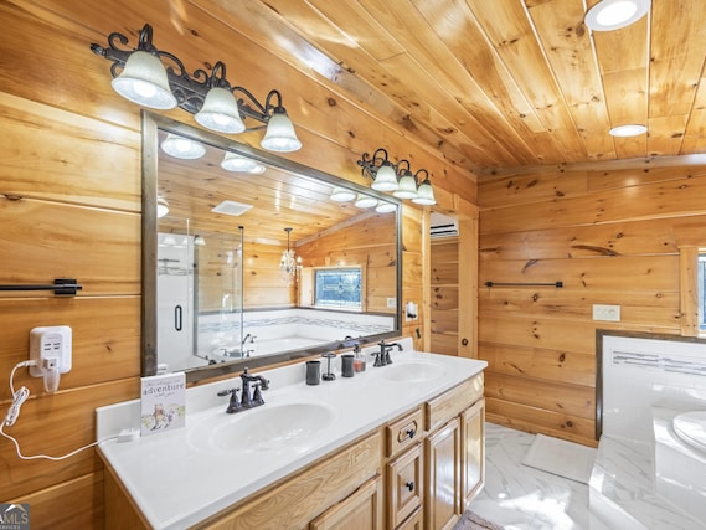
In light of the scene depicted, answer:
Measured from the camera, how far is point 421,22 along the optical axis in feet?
4.69

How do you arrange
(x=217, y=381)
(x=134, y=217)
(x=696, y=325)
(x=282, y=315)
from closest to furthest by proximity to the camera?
1. (x=134, y=217)
2. (x=217, y=381)
3. (x=282, y=315)
4. (x=696, y=325)

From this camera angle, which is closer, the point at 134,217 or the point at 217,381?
the point at 134,217

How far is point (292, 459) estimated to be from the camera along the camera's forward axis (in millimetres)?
975

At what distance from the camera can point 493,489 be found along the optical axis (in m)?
2.37

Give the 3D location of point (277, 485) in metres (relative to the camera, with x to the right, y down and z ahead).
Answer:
(-0.20, 0.59, 0.96)

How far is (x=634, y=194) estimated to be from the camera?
9.19 ft

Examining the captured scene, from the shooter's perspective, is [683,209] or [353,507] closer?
[353,507]

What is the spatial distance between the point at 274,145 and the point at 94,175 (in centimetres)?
66

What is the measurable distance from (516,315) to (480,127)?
5.76 ft

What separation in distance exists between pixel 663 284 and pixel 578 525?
5.85ft

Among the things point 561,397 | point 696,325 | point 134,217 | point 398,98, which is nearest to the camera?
point 134,217

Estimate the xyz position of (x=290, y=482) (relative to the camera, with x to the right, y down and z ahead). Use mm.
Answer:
(-172, 599, 985)

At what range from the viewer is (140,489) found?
0.83 m

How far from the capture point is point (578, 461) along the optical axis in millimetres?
2691

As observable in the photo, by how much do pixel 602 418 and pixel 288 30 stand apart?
3449 mm

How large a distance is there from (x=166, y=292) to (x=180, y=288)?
0.07 meters

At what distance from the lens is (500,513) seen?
213 centimetres

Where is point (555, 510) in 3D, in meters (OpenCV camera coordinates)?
(1.20, 1.47, 2.16)

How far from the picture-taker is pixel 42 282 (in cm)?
98

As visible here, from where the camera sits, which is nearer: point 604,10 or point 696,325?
point 604,10

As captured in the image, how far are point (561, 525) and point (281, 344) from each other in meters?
1.89

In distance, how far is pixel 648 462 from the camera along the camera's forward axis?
2.50 metres
